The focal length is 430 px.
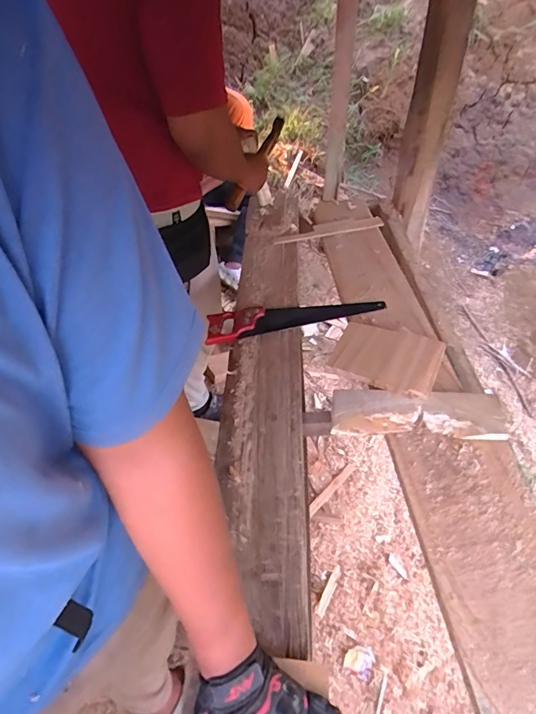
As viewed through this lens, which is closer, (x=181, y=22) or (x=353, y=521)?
(x=181, y=22)

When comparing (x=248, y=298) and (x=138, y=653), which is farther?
(x=248, y=298)

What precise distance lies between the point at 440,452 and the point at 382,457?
87.7cm

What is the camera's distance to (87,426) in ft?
0.991

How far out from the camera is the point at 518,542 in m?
0.623

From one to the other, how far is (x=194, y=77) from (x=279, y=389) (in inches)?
22.96

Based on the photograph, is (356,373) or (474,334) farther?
(474,334)

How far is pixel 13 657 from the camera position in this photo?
1.008 feet

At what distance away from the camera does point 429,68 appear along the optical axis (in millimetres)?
1090

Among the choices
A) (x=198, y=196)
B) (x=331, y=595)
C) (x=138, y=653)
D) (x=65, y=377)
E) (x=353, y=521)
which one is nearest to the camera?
(x=65, y=377)

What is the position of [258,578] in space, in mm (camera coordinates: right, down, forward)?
(-14, 312, 608)

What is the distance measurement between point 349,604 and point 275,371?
78.0 centimetres

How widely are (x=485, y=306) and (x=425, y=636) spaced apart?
1.903 meters

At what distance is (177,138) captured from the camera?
2.705 ft

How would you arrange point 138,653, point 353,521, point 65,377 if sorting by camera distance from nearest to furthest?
point 65,377
point 138,653
point 353,521

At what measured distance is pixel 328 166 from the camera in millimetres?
2678

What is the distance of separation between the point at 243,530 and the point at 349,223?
0.937 m

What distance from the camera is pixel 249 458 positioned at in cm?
74.3

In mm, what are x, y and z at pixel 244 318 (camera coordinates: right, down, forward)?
(-52, -86, 974)

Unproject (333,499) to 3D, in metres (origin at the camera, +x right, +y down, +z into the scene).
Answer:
(0.205, 0.449, 1.356)

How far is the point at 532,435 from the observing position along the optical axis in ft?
6.706

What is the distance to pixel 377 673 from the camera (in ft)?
3.802

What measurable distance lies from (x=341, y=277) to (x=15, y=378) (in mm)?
938
